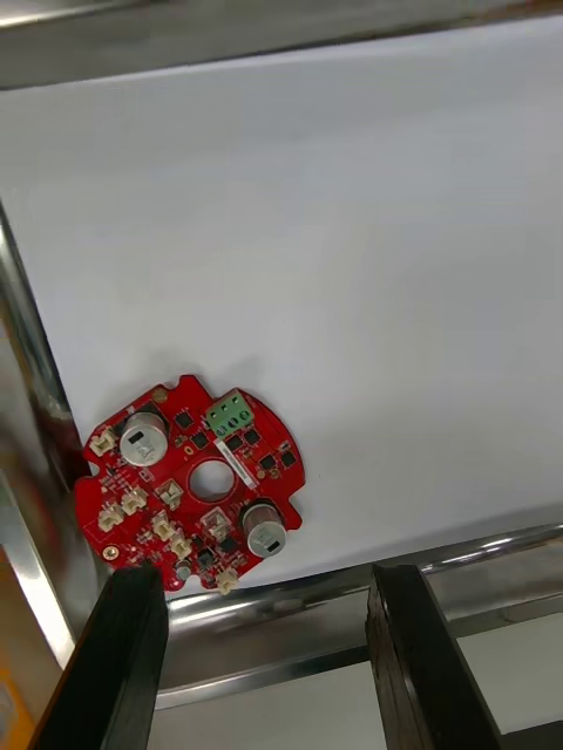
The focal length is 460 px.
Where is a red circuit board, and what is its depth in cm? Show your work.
Position in the image: (184, 413)
Endpoints: (97, 552), (280, 422)
Span in the image = √((280 − 97)² + (552 − 422)²) = 224 px
True span ≈ 9.1 cm
Depth = focal length × true span ÷ span in the image = 460 × 9.1 ÷ 224 = 18.7 cm
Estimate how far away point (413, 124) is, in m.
0.167
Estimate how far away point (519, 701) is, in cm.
26.2
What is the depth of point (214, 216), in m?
0.167
